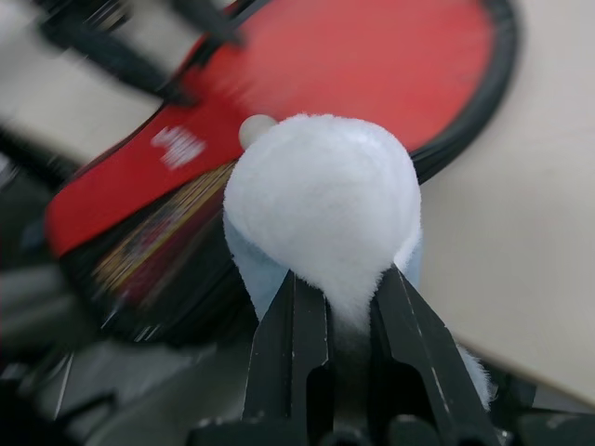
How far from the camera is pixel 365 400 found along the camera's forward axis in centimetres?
7.2

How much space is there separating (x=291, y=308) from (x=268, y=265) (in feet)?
0.06

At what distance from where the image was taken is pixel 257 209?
0.07 m

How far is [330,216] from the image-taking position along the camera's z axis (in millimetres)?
69

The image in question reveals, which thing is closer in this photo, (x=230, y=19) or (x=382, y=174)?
(x=382, y=174)

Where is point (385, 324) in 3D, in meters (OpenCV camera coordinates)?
(0.016, 0.018, 0.064)

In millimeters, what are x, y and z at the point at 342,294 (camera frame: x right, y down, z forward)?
(9, 13, 69)

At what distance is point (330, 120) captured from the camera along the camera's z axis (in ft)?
0.26

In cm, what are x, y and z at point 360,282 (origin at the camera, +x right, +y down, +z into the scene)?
(1.3, 1.1, 7.0)

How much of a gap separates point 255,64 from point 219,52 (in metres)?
0.03

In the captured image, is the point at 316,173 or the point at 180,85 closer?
the point at 316,173

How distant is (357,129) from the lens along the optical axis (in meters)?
0.08

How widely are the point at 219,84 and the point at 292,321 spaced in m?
0.19

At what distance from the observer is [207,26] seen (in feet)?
0.73

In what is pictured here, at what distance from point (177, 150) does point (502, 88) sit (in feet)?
0.59

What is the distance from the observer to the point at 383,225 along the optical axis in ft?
0.24

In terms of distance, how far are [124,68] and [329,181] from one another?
0.523 feet

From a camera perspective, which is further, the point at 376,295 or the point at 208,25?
the point at 208,25

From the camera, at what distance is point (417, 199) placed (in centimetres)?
9.0

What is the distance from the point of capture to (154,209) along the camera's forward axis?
0.652 ft
